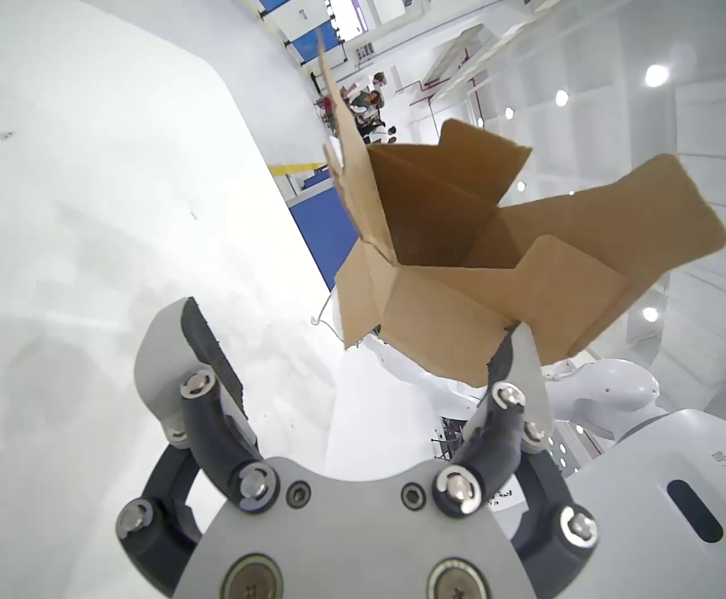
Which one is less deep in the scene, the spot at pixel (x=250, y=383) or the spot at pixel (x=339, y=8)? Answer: the spot at pixel (x=250, y=383)
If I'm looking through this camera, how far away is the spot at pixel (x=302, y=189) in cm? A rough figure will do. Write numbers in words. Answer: three hundred three centimetres
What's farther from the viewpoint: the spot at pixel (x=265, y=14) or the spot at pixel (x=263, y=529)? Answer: the spot at pixel (x=265, y=14)
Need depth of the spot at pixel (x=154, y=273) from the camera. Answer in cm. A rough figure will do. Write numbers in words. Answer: twenty-three centimetres
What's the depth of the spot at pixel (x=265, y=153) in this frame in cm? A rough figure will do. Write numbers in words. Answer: two hundred thirty-nine centimetres
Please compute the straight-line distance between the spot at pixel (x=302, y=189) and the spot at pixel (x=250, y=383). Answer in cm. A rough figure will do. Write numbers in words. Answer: three hundred ten centimetres
